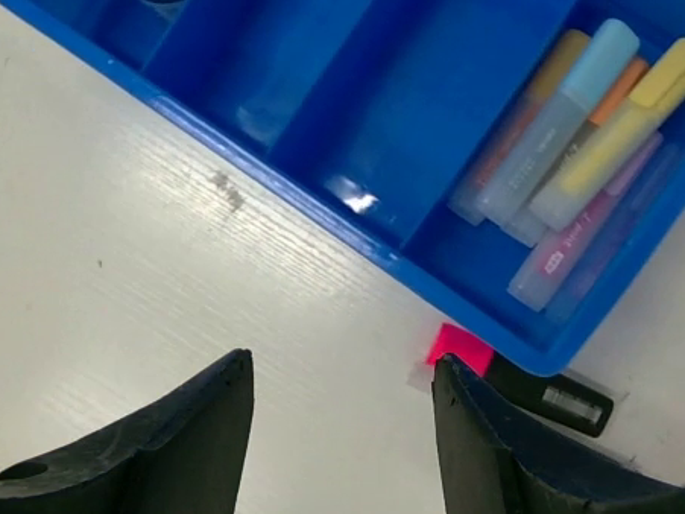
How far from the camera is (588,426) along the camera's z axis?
0.319 m

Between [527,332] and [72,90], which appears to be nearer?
[527,332]

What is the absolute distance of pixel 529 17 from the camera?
0.342 meters

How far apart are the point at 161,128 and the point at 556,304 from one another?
25.9 cm

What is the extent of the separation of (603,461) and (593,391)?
268 millimetres

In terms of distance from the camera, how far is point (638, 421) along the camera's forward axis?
0.325 metres

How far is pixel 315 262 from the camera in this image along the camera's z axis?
361 mm

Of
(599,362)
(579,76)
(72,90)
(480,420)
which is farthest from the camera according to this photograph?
(72,90)

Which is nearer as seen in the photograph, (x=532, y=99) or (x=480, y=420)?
(x=480, y=420)

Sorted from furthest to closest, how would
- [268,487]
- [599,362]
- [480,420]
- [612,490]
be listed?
[268,487], [599,362], [480,420], [612,490]

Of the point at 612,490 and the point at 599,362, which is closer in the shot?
the point at 612,490

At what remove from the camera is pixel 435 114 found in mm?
349

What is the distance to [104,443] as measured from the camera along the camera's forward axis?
88 millimetres

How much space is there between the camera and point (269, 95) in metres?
0.366

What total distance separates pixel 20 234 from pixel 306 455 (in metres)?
0.233

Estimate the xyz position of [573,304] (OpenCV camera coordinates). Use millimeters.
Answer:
(105, 22, 267)

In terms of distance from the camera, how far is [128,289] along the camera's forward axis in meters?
0.379

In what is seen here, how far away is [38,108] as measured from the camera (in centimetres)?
39.6

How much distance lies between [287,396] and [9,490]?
0.988 ft

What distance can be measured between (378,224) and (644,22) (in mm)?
178

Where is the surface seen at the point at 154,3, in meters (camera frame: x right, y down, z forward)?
(-0.103, -0.138, 0.335)

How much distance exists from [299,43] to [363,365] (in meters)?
0.196

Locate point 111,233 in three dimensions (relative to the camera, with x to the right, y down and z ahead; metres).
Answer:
(-0.146, -0.015, 0.383)
